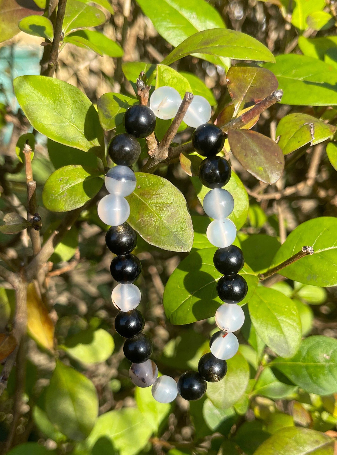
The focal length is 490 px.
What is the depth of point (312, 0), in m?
0.168
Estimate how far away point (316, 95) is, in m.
0.140
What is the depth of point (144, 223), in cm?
11.8
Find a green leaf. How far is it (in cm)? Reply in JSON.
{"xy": [221, 46], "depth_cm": 11.9}
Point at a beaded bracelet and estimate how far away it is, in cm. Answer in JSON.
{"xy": [131, 264], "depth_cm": 13.1}
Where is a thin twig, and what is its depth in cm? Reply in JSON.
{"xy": [287, 262], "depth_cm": 13.3}
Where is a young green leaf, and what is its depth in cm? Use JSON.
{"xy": [197, 288], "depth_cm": 13.8}
